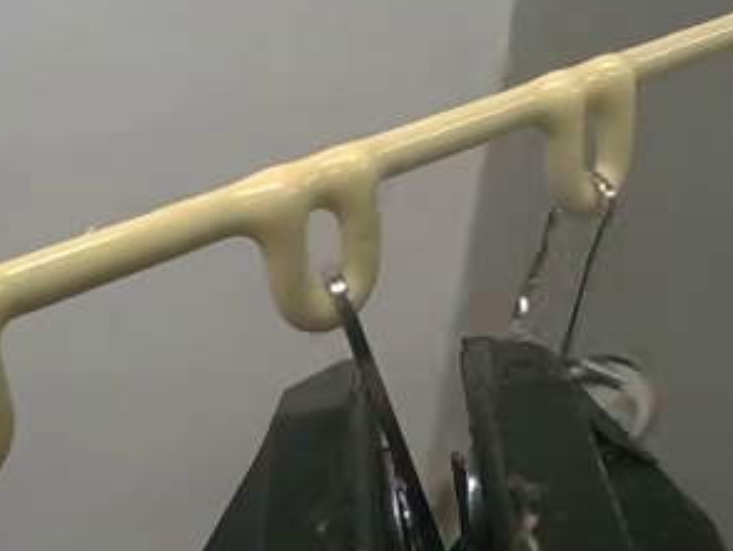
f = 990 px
Operator: Please identify which of the surface at (549,457) and the metal clip near (375,392) is nearest the camera. Format: JSON
Robot: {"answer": "surface at (549,457)"}
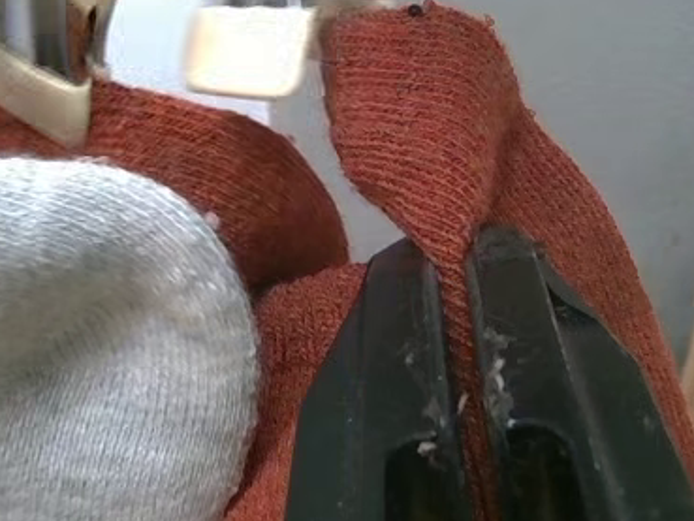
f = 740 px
Operator: Please identify which of the grey sock near (2,369) and the surface at (382,439) is nearest the camera. Format: JSON
Robot: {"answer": "surface at (382,439)"}
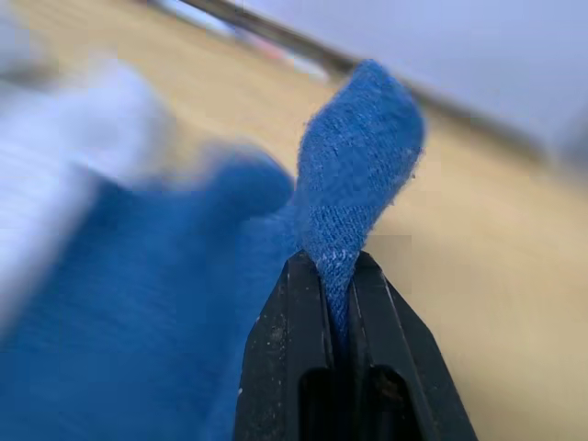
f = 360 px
Operator: Please identify which of the surface at (356,88) and the surface at (295,357) is nearest the camera. Format: JSON
Robot: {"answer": "surface at (295,357)"}
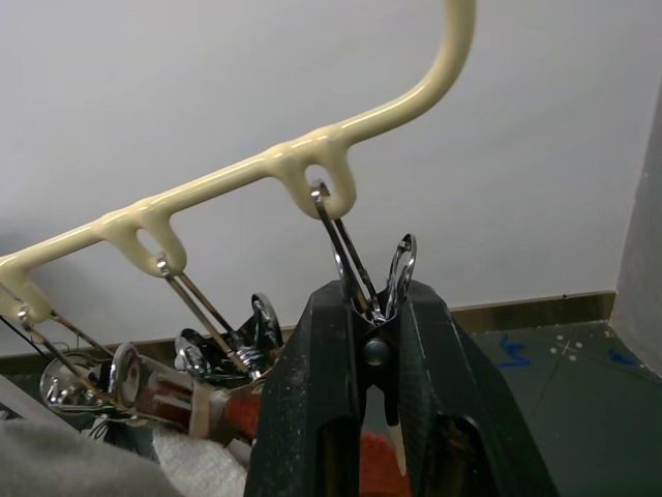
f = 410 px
Operator: Please identify which of the metal clip near (399,280) and the surface at (24,312) is nearest the camera. Format: JSON
Robot: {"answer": "metal clip near (399,280)"}
